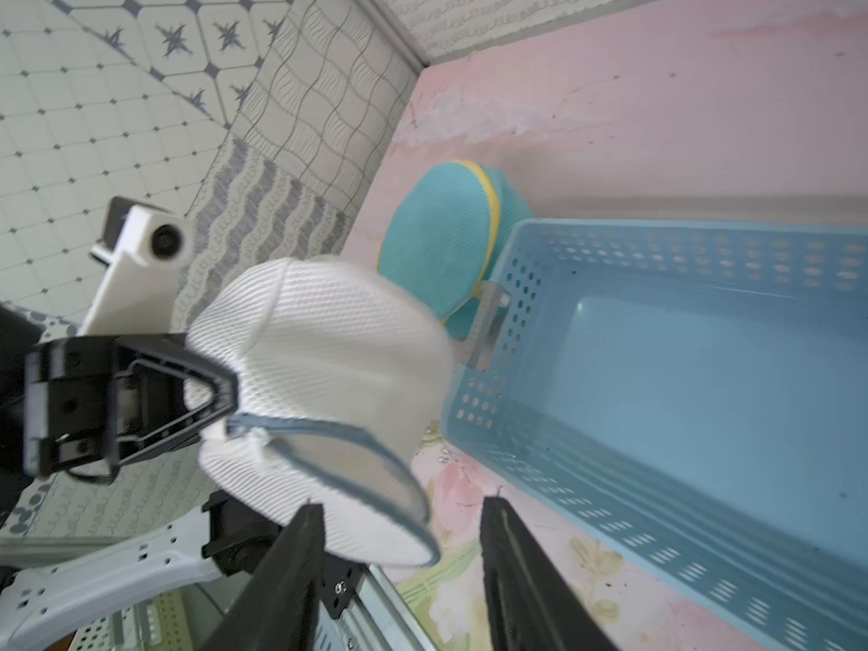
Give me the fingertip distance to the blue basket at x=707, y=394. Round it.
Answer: 12 inches
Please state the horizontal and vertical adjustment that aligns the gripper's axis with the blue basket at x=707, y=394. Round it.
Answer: 9 inches to the right, 4 inches down
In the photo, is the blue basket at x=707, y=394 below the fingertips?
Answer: no
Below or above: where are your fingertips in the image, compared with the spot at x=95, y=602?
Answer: above
